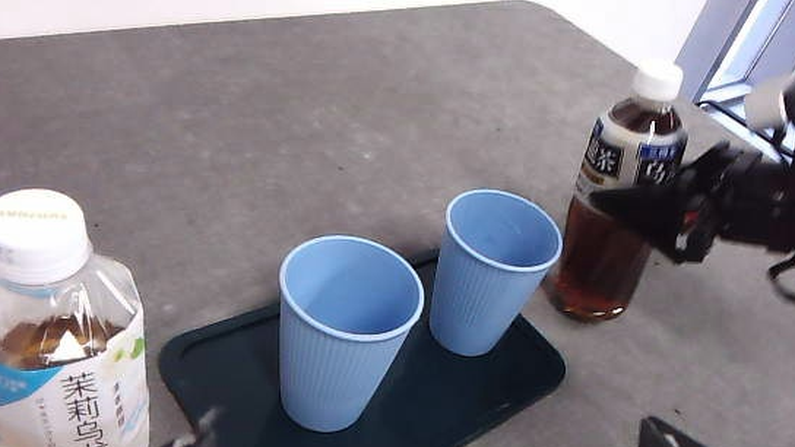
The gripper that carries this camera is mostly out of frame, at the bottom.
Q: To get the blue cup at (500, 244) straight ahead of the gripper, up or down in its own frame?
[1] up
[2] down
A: 2
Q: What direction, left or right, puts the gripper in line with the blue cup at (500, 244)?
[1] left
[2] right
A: 2
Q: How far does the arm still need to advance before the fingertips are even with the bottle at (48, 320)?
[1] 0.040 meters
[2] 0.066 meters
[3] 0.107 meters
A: 3
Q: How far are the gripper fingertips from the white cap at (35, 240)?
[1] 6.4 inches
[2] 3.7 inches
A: 1
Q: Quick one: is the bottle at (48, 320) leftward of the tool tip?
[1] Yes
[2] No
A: 1
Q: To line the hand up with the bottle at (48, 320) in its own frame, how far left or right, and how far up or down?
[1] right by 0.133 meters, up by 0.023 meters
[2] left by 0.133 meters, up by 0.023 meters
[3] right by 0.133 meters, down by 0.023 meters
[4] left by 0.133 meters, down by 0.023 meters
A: 4
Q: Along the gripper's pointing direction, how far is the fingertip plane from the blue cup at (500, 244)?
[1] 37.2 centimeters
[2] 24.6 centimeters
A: 1
